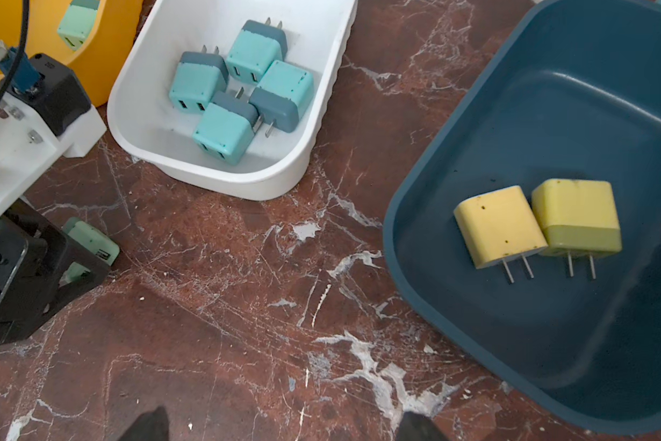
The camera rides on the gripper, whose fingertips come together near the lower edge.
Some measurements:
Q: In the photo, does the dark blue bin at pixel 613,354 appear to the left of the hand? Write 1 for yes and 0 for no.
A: 0
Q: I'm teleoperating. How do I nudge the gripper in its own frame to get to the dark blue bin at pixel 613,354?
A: 20.4 cm right; 8.0 cm down; 10.4 cm forward
